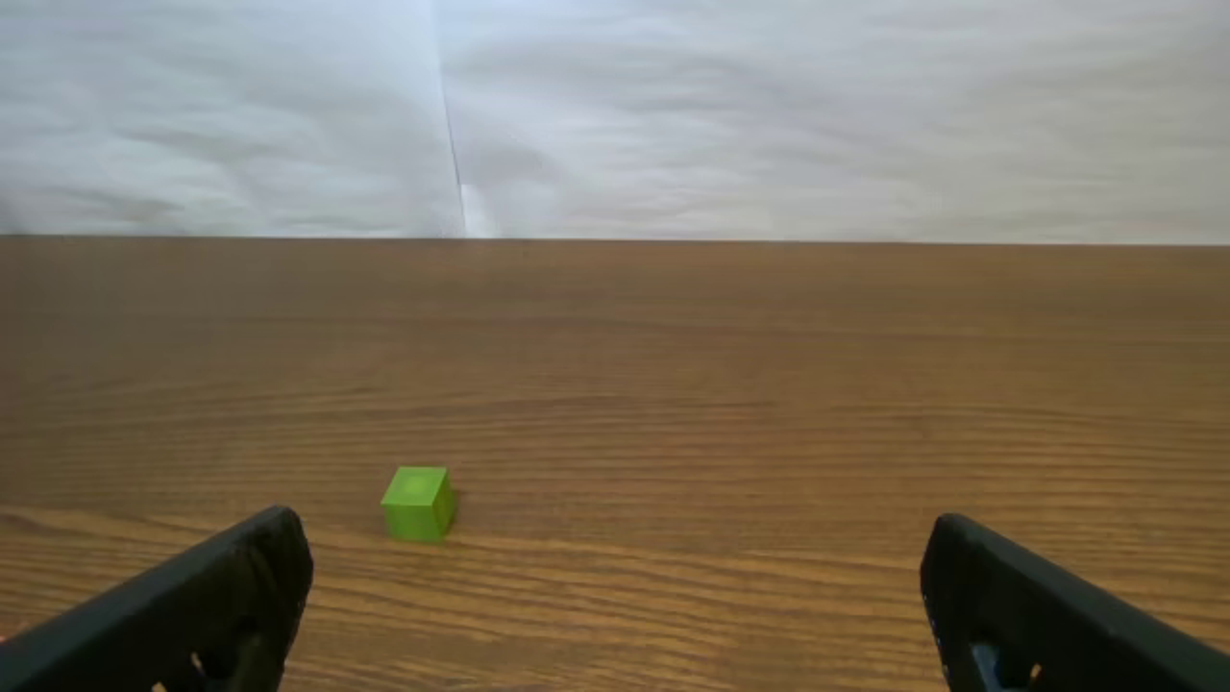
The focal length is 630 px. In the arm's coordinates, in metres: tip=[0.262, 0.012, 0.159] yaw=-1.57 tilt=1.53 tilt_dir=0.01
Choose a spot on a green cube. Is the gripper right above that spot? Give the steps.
Green cube: pixel (418, 502)
Going straight down, the gripper lands: below the picture
Error right in the picture ≈ -0.105 m
Error up in the picture ≈ 0.157 m
Picture right, in the arm's axes = (cos(yaw), sin(yaw)) = (cos(-1.57), sin(-1.57)) = (0.001, -1.000)
Picture up, in the arm's axes = (-sin(yaw), cos(yaw)) = (1.000, 0.001)
Move = error right × picture right + error up × picture up = -0.105 × (0.001, -1.000) + 0.157 × (1.000, 0.001) = (0.157, 0.105) m
New position = tip + move = (0.262, 0.012) + (0.157, 0.105) = (0.419, 0.117) m
Length of the move = √(0.157² + 0.105²) = 0.189 m
Lined up (within 0.02 m)? 0.189 ≥ 0.02, so no
